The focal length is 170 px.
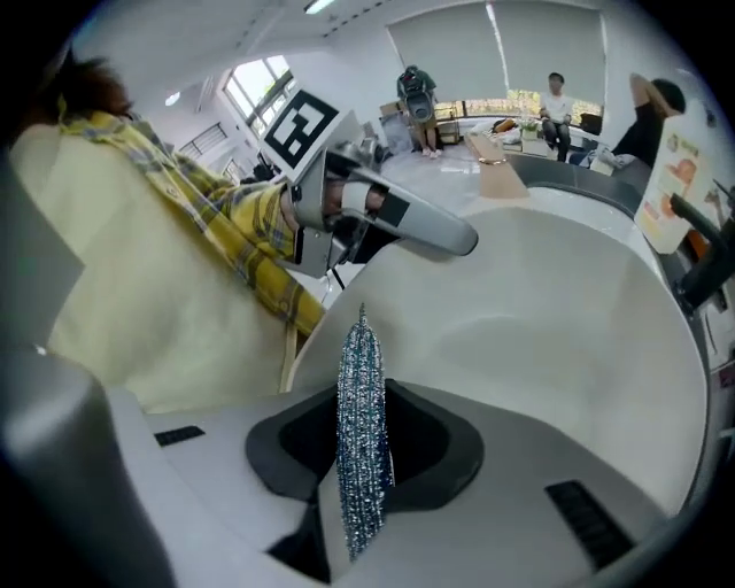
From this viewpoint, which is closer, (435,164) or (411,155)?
(435,164)

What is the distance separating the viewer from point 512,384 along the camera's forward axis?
12.8 cm

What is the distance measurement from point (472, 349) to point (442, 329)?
37 millimetres

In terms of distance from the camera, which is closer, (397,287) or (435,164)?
(397,287)

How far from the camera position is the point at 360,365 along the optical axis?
0.089 m

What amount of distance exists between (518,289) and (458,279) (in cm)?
6.2

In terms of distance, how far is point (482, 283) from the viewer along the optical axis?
0.490 feet

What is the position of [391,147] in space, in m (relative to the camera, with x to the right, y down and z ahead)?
(0.419, -2.796, 2.711)

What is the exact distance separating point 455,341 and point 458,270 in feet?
0.235

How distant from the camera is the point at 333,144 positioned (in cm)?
9.8

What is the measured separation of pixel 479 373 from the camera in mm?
145

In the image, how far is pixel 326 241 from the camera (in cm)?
14.3

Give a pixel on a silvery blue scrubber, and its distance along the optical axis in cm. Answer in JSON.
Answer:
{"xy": [360, 425], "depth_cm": 6.8}

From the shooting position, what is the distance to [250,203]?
0.534ft

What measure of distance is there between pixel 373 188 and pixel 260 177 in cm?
417.1

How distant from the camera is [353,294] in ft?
0.450

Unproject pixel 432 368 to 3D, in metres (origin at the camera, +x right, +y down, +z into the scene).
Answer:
(0.064, 0.075, 0.163)
